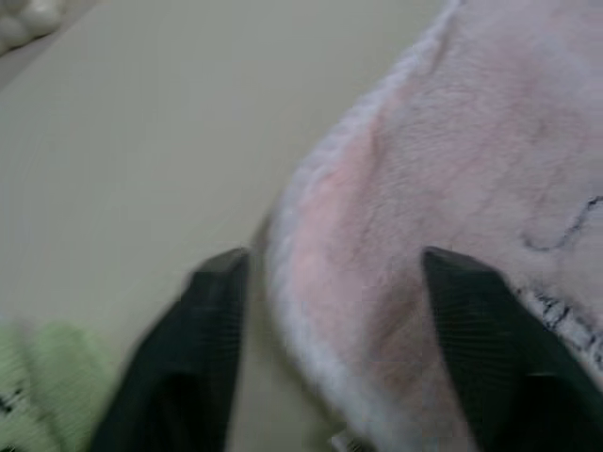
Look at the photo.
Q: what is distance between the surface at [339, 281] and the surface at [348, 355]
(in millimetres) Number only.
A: 24
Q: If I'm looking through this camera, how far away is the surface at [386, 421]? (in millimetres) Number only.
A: 90
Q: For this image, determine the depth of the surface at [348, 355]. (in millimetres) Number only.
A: 100
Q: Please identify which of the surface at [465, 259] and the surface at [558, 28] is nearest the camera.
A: surface at [465, 259]
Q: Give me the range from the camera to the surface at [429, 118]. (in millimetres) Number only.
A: 134
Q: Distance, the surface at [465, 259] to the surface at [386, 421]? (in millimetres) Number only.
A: 44
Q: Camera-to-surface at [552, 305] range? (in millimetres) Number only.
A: 96
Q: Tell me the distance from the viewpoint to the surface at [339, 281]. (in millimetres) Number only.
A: 116
